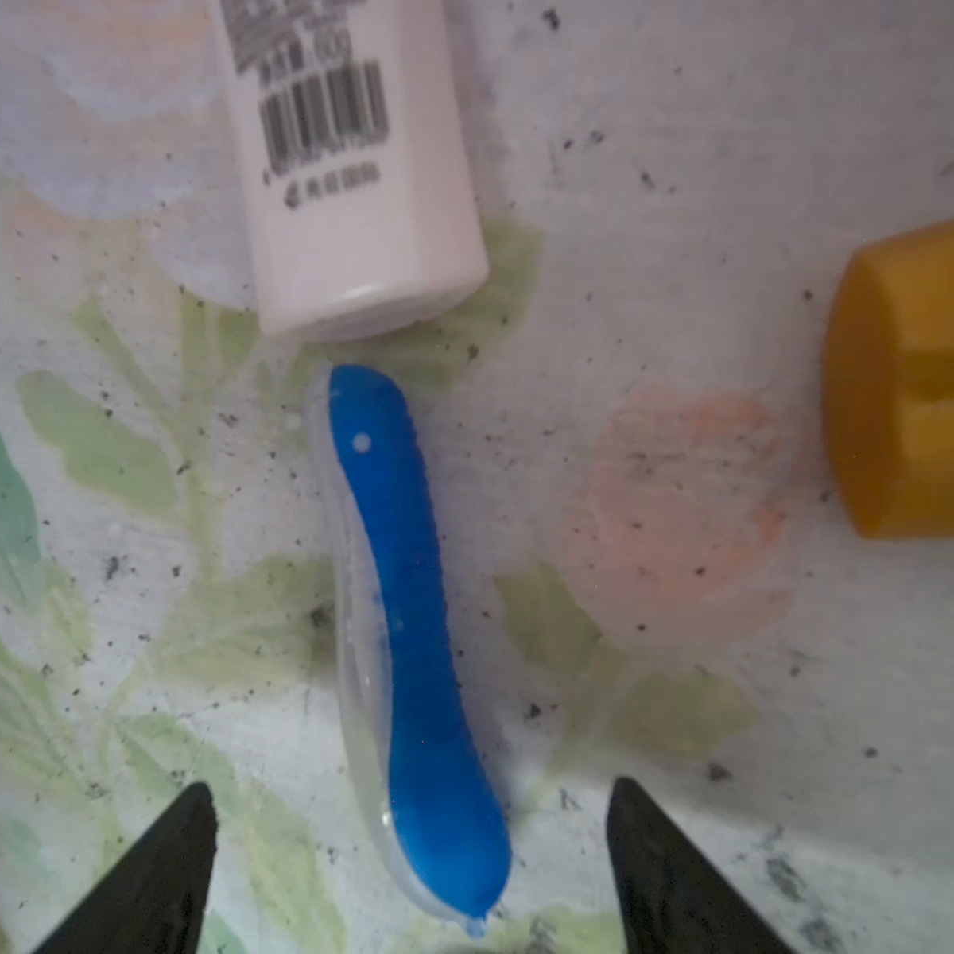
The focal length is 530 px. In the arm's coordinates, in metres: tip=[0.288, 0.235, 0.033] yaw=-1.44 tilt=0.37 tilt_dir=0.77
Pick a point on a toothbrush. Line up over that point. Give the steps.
Toothbrush: pixel (404, 579)
Spot straight below the gripper: (419, 776)
Error right in the picture ≈ -0.004 m
Error up in the picture ≈ 0.036 m
Picture right, in the arm's axes = (cos(yaw), sin(yaw)) = (cos(-1.44), sin(-1.44)) = (0.130, -0.991)
Picture up, in the arm's axes = (-sin(yaw), cos(yaw)) = (0.991, 0.130)
Move = error right × picture right + error up × picture up = -0.004 × (0.130, -0.991) + 0.036 × (0.991, 0.130) = (0.035, 0.009) m
Goal = tip + move = (0.288, 0.235) + (0.035, 0.009) = (0.323, 0.244) m
Length of the move = √(0.035² + 0.009²) = 0.036 m
Lined up already (within 0.02 m)? 0.036 ≥ 0.02, so no
